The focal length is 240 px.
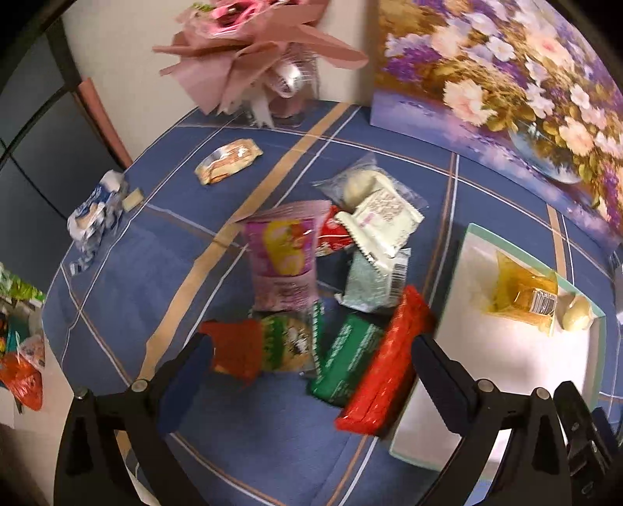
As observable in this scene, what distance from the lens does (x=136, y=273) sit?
26.1 centimetres

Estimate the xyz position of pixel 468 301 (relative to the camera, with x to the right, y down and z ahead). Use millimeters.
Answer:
(158, 35, 200)

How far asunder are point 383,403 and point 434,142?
38.0 centimetres

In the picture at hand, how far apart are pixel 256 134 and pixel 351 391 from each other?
411 millimetres

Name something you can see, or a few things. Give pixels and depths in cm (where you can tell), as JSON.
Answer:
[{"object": "long red bar", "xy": [388, 360], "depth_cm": 15.7}, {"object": "red-and-green packet", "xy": [265, 346], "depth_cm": 18.5}, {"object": "pink pouch", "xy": [283, 255], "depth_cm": 16.1}, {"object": "blue-white wrapper", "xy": [97, 212]}, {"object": "pink bouquet", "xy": [249, 51]}, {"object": "green bar", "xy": [349, 360], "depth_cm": 17.1}]

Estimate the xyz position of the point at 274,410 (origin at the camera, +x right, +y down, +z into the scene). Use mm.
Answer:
(-31, 124, 179)

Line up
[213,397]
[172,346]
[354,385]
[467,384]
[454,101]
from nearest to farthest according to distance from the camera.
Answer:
[467,384] < [354,385] < [213,397] < [172,346] < [454,101]

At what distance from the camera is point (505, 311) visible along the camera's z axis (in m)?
0.171

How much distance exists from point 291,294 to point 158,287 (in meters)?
0.180

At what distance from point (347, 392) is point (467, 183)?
0.315 metres

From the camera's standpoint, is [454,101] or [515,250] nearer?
[515,250]

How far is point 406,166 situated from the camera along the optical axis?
0.978 ft

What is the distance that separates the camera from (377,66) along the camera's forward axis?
0.870 feet

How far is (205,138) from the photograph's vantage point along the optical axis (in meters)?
0.397

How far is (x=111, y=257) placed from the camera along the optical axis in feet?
0.926

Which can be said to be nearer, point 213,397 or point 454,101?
point 213,397

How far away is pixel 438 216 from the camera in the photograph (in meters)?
0.254

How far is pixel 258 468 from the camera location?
5.97 inches
